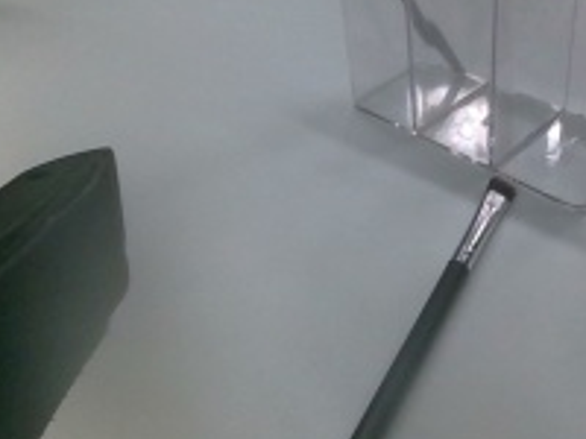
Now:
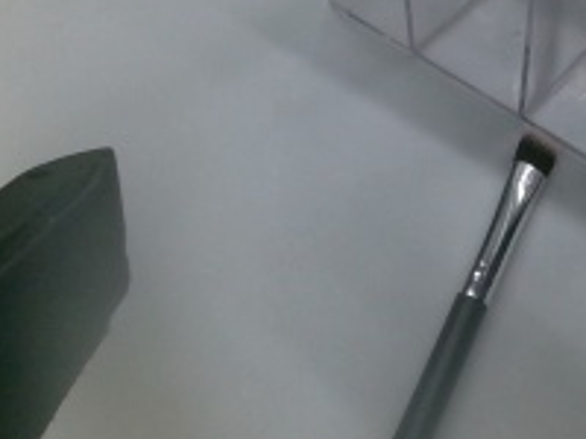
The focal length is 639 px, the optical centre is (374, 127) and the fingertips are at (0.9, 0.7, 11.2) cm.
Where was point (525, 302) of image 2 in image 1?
[494, 280]
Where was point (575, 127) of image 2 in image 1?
[529, 174]
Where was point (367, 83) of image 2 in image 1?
[379, 156]
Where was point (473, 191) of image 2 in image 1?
[454, 214]
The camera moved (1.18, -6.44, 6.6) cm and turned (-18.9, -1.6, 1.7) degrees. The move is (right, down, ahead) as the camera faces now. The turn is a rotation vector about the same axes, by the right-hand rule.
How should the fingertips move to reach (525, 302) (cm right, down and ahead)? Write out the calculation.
In image 1: (494, 280)
Lens distortion: small
Corrected for the turn = (494, 280) rotated by (18.9, 1.6, -1.7) degrees = (511, 63)
Disparity in y = 63 - 302 = -239 px
Pixels from centre = 63 - 127 = -64 px
Depth = (focal length * move down - pixels from centre * move ahead) / disparity = (639 * (-6.44) - (-64) * 6.6) / (-239) = (-4115.16 - (-422.4)) / (-239) = -3692.76 / (-239) = 15.5 cm
Right of the camera = (x - centre x) * depth / focal length = (525 - 374) * 15.5 / 639 = 3.7 cm
Down from the camera = (y - centre y) * depth / focal length = (302 - 127) * 15.5 / 639 = 4.2 cm
Offset = (right, down, depth) - fingertips = (3.7, 4.2, 15.5) - (0.9, 0.7, 11.2) = (2.8, 3.5, 4.3) cm
If I closed now, would that point be between the fingertips? no
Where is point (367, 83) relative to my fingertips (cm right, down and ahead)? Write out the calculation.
In image 1: (379, 156)
Lens distortion: small
Corrected for the turn = (379, 156) rotated by (18.9, 1.6, -1.7) degrees = (395, -60)
Disparity in y = -60 - 83 = -143 px
Pixels from centre = -60 - 127 = -187 px
Depth = (focal length * move down - pixels from centre * move ahead) / disparity = (639 * (-6.44) - (-187) * 6.6) / (-143) = (-4115.16 - (-1234.2)) / (-143) = -2880.96 / (-143) = 20.1 cm
Right of the camera = (x - centre x) * depth / focal length = (367 - 374) * 20.1 / 639 = -0.2 cm
Down from the camera = (y - centre y) * depth / focal length = (83 - 127) * 20.1 / 639 = -1.4 cm
Offset = (right, down, depth) - fingertips = (-0.2, -1.4, 20.1) - (0.9, 0.7, 11.2) = (-1.1, -2.1, 8.9) cm
If I closed now, would that point be between the fingertips? no
